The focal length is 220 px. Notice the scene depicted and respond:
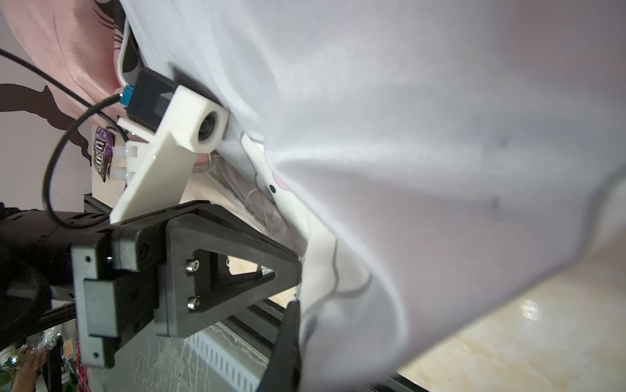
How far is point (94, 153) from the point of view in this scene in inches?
19.84

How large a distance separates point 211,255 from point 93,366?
0.222 feet

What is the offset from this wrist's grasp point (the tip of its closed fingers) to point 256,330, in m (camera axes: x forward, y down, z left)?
(0.166, 0.102, 0.062)

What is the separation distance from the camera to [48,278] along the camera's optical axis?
12.5 cm

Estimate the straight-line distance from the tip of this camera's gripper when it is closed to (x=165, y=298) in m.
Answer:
0.084

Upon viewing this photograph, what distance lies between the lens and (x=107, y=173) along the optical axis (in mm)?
512

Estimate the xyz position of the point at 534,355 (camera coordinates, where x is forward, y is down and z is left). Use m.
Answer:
(0.134, 0.093, -0.139)

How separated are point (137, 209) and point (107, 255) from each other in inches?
1.23

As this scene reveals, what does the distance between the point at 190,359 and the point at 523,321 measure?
41.1 centimetres

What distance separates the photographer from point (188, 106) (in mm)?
126

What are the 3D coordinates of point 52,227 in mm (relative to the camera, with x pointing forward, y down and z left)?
(130, 20, 151)

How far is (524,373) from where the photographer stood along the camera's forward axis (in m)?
0.137

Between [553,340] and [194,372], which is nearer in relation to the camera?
[553,340]

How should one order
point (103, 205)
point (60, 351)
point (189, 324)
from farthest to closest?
point (60, 351) → point (103, 205) → point (189, 324)

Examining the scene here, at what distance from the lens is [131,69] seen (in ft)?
0.609

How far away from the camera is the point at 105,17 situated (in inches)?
7.19

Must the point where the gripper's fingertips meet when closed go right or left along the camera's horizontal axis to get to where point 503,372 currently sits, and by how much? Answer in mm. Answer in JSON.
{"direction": "right", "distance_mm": 127}

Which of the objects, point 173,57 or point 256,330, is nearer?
point 173,57

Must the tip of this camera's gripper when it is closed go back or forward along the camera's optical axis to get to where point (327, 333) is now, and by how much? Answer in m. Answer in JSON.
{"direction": "back", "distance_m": 0.025}

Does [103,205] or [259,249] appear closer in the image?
[259,249]

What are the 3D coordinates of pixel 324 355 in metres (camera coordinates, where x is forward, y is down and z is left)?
(0.065, 0.045, -0.005)

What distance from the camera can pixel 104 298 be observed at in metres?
0.101

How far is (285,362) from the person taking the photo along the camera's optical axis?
0.064 m

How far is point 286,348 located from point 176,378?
1.446 feet

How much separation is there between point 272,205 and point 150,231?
9.9 cm

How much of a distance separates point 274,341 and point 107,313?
0.607 feet

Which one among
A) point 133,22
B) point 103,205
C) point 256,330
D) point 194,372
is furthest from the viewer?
point 103,205
